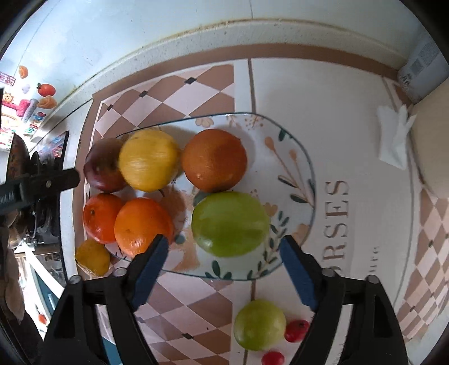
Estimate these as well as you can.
breadth of the green apple near (230, 223) - 2.4 inches
distance between the green apple near (230, 223) and the red-brown apple near (102, 166) - 5.4 inches
farther object (the small yellow fruit near (93, 257) | the green apple near (230, 223)) - the small yellow fruit
d(the yellow lemon near (148, 160), the small yellow fruit near (93, 257)) - 6.6 inches
